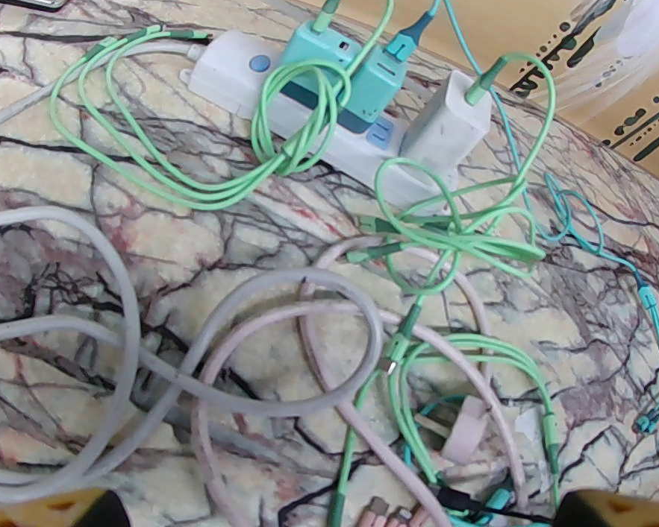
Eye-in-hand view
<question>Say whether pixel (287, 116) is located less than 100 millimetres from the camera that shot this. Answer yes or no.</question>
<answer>no</answer>
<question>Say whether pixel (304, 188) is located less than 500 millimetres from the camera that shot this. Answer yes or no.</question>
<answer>yes</answer>
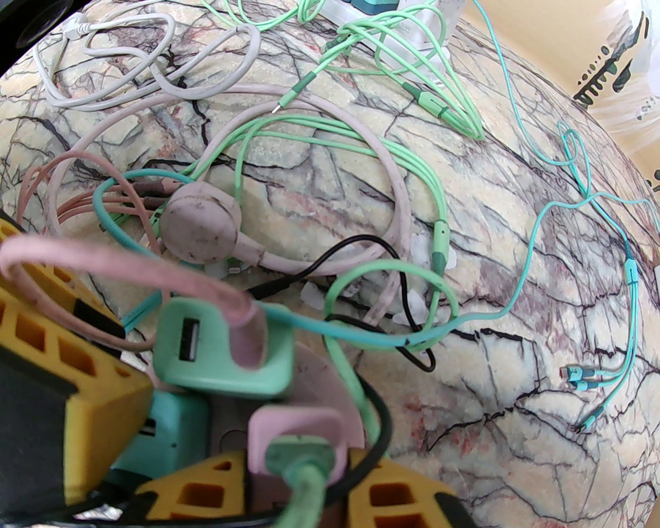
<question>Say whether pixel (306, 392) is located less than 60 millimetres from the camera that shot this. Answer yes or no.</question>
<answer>no</answer>
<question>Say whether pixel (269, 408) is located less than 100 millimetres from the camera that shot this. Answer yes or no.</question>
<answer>yes</answer>
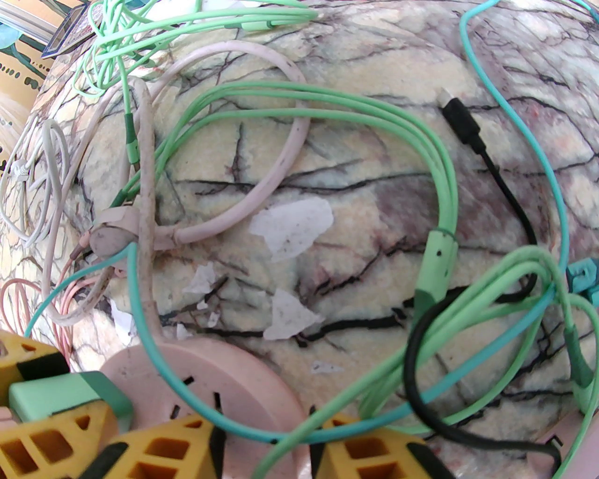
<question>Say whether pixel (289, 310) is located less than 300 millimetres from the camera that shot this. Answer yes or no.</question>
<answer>yes</answer>
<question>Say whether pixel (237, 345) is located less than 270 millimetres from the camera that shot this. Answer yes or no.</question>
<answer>yes</answer>
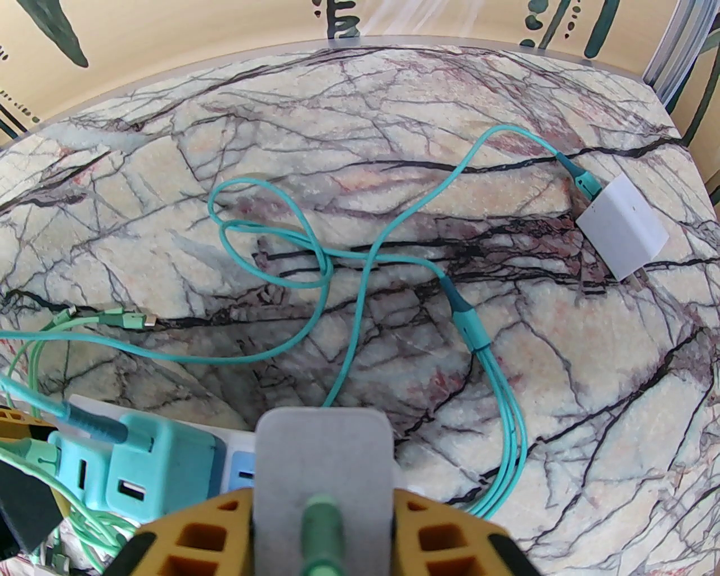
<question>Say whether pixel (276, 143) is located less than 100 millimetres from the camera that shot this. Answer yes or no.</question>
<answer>no</answer>
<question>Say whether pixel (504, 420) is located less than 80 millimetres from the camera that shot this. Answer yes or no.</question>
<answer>no</answer>
